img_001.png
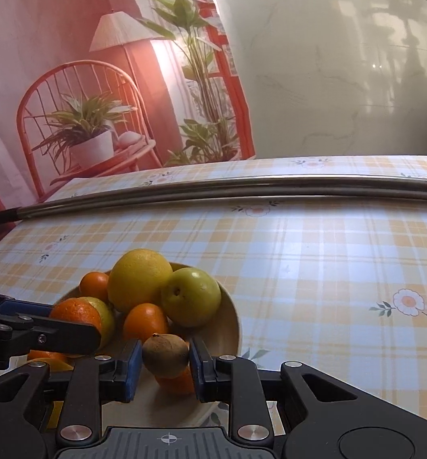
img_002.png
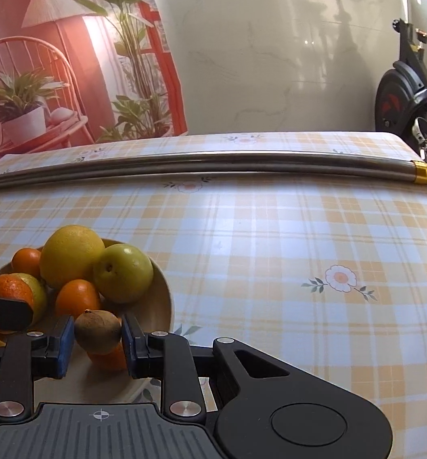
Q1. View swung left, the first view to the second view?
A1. no

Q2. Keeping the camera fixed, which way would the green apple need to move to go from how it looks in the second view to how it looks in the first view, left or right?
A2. right

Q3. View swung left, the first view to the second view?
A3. no

